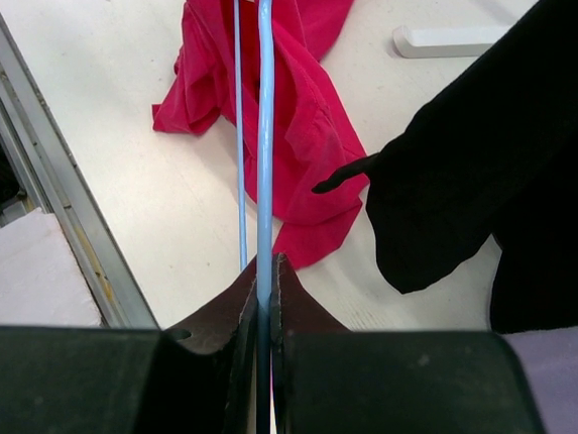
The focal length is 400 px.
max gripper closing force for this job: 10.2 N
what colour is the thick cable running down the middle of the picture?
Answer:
light blue
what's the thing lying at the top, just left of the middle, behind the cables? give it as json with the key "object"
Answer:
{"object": "crumpled piece of cloth"}
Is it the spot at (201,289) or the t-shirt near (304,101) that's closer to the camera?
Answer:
Going with the t-shirt near (304,101).
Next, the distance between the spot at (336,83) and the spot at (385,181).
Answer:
The distance is about 27.8 centimeters.
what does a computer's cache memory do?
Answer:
it keeps recently or often used data close to the processor so it can be fetched faster.
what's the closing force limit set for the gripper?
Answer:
the gripper's closing force is limited to 10.2 N.
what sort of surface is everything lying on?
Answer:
a plain white tabletop
